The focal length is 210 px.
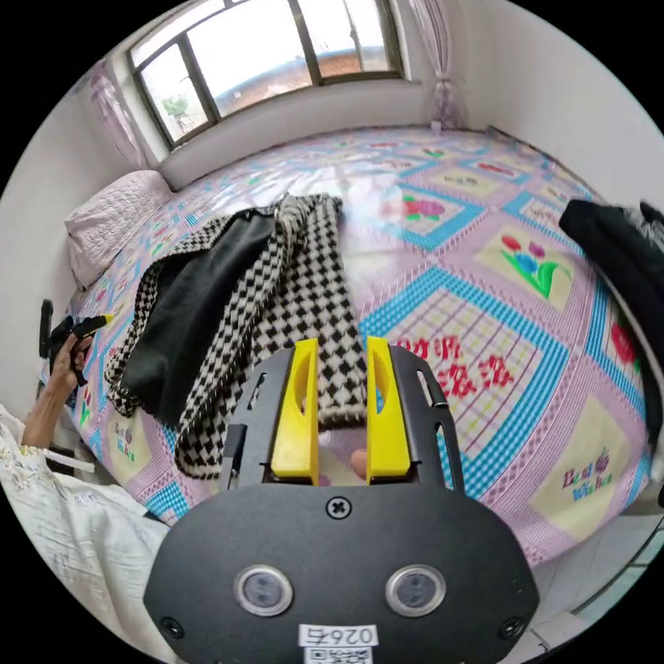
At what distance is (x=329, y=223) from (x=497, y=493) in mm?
489

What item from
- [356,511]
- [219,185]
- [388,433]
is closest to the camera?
[356,511]

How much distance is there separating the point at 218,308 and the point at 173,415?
0.194 metres

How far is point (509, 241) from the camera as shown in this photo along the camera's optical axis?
30.7cm

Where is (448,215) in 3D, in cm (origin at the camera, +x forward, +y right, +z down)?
(38.2, 24.5, -25.5)

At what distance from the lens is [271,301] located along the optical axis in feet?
1.012

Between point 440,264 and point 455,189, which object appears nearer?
point 440,264

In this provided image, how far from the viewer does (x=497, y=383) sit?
0.652ft

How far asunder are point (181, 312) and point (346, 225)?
1.304 ft

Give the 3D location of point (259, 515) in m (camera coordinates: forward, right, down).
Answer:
(0.040, -0.019, 0.046)

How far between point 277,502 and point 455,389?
0.227 m

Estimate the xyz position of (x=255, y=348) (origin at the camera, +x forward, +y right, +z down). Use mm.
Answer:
(273, -101, 21)

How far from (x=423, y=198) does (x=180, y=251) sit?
0.626 metres

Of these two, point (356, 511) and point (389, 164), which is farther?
point (389, 164)

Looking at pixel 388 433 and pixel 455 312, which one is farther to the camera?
pixel 455 312

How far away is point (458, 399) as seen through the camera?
203 millimetres

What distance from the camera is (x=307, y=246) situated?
36.5cm

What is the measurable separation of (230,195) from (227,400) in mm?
990

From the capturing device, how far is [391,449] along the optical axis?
63mm

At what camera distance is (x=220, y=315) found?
338 mm

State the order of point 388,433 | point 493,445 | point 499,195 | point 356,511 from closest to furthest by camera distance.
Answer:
point 356,511 → point 388,433 → point 493,445 → point 499,195

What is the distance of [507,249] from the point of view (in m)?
0.298

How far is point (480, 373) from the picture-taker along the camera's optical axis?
0.692 feet
